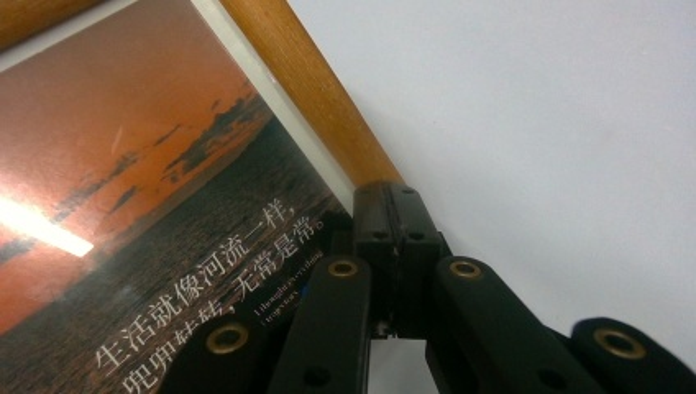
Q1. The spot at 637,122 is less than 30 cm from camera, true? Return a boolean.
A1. True

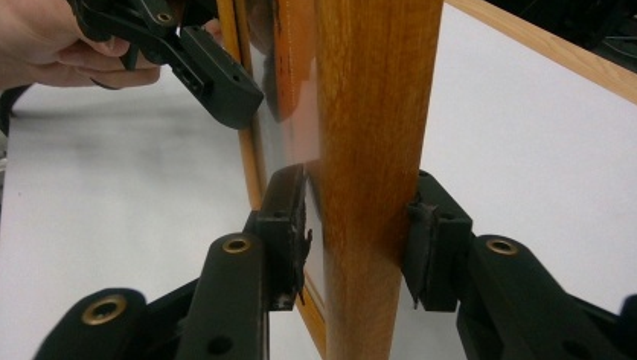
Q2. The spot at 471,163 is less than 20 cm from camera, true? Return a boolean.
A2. False

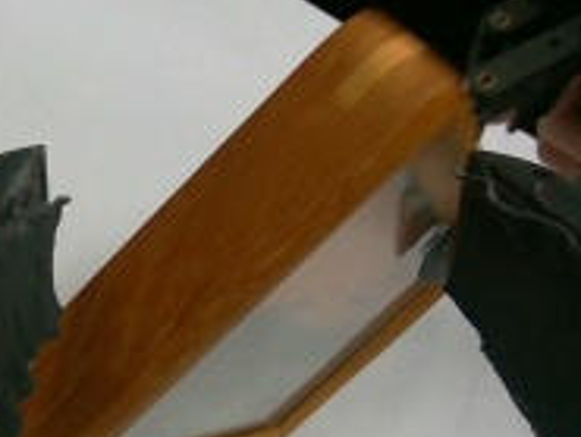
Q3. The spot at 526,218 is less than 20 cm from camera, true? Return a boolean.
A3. True

